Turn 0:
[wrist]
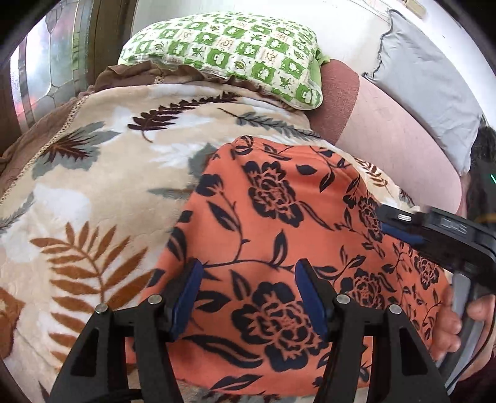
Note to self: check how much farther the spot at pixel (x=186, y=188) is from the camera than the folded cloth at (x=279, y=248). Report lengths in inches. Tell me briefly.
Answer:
About 1.2 inches further away.
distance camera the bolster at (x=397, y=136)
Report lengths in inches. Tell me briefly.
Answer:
Around 14.1 inches.
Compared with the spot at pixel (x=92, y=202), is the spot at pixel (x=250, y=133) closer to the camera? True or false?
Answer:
false
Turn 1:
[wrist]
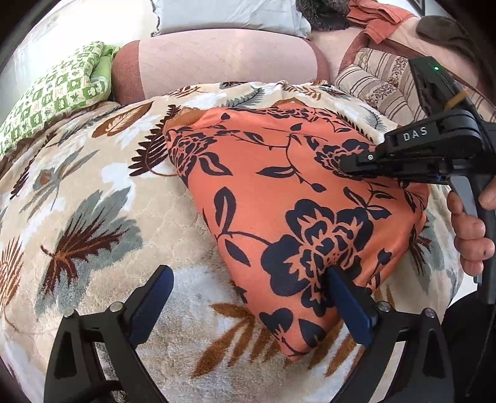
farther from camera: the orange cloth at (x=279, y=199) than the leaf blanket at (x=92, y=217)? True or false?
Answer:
false
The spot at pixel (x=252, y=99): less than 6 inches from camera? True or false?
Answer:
false
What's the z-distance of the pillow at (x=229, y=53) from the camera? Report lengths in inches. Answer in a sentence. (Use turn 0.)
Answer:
That's 10.5 inches.
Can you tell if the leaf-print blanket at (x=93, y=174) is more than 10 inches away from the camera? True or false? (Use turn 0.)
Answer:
false
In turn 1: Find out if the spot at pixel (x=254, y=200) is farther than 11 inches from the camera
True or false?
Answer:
false
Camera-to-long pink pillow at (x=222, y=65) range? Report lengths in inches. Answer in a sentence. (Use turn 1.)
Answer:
The long pink pillow at (x=222, y=65) sits about 16.8 inches away.
